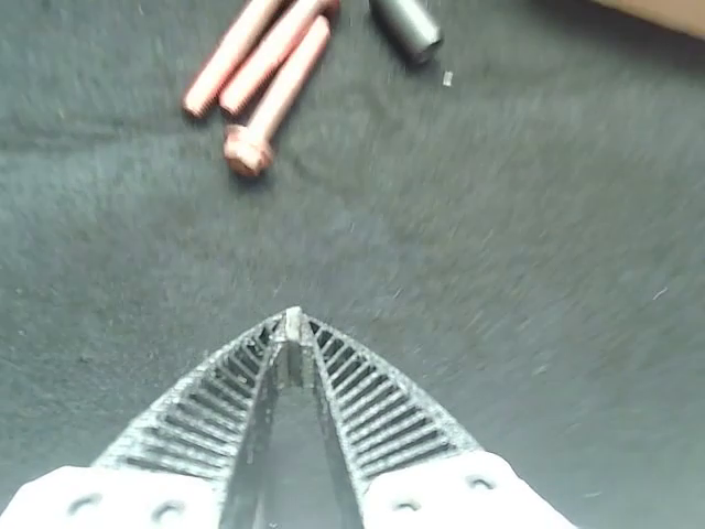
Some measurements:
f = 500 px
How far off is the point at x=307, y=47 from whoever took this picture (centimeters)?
20.9
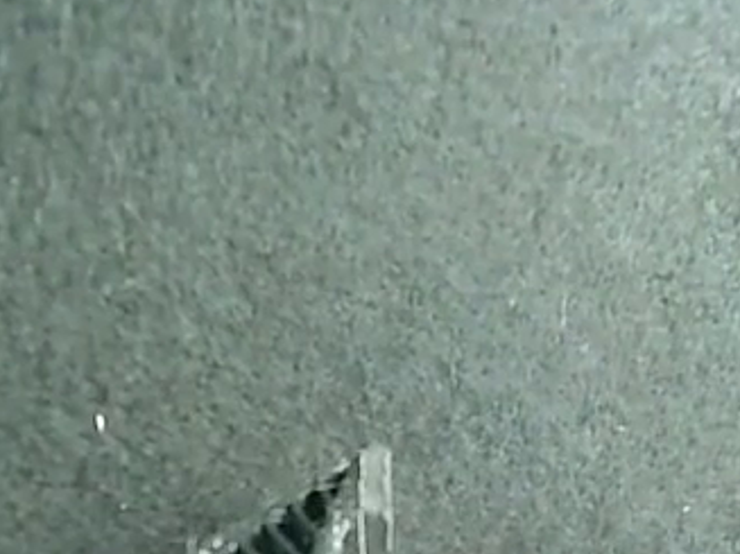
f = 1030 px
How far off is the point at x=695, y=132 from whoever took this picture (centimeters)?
17.5
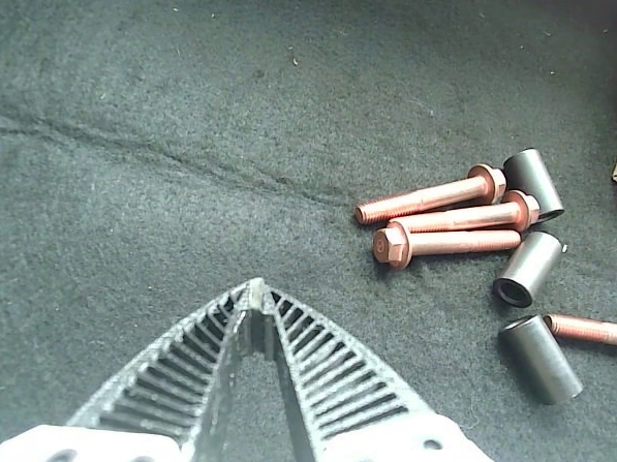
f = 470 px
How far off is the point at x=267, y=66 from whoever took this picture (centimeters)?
27.1
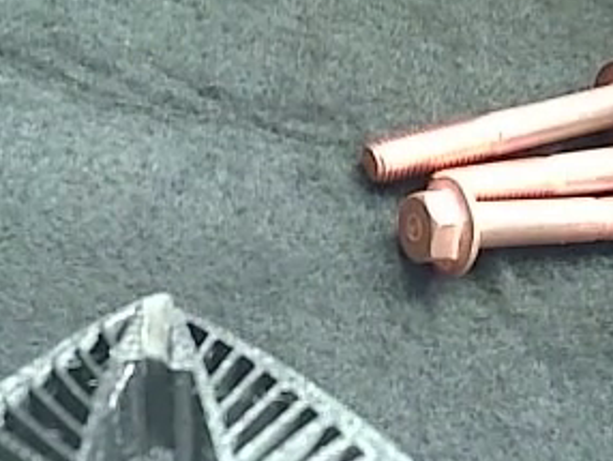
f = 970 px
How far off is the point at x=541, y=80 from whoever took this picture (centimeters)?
22.7
